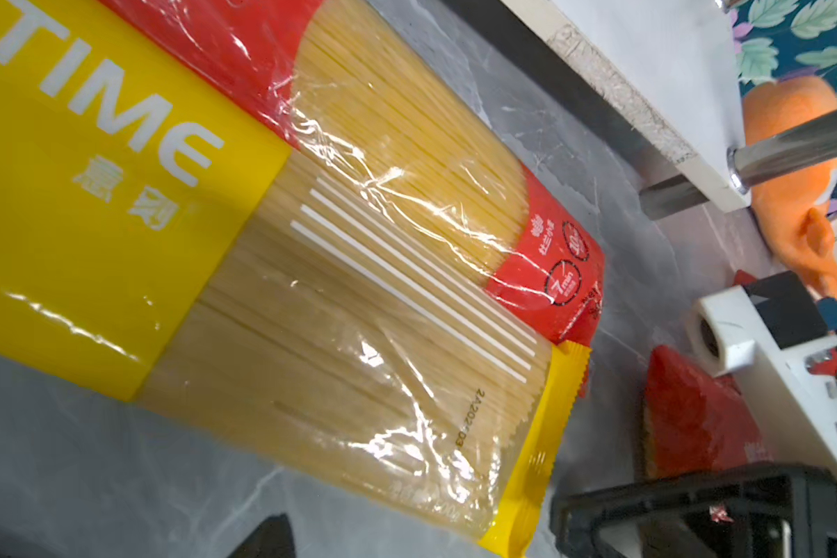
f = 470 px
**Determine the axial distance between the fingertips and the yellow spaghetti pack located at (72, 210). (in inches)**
~2.0 inches.

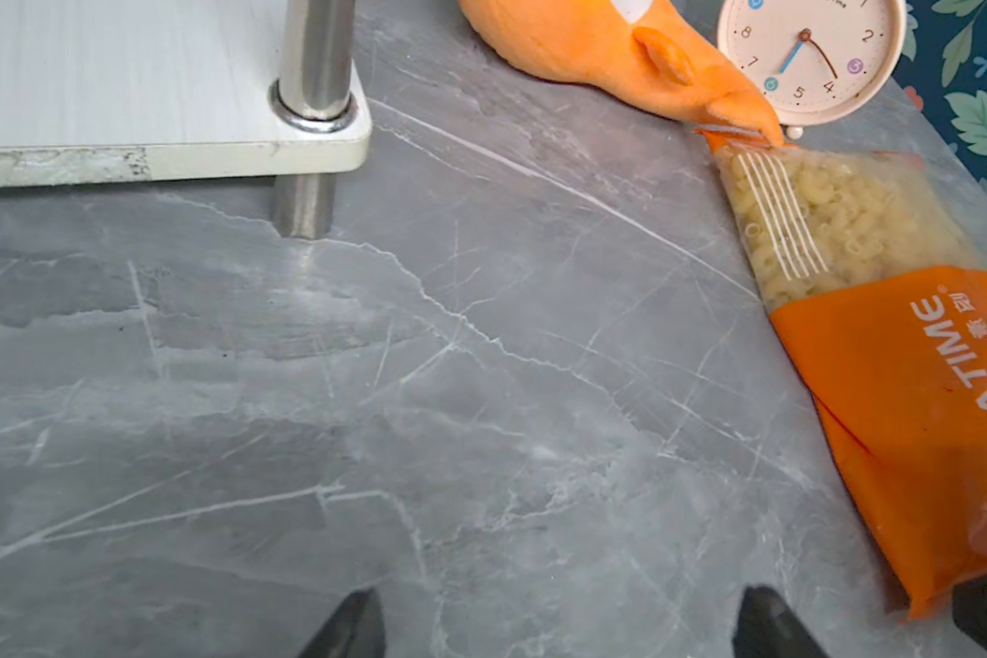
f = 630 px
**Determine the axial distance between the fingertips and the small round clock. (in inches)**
~15.8 inches.

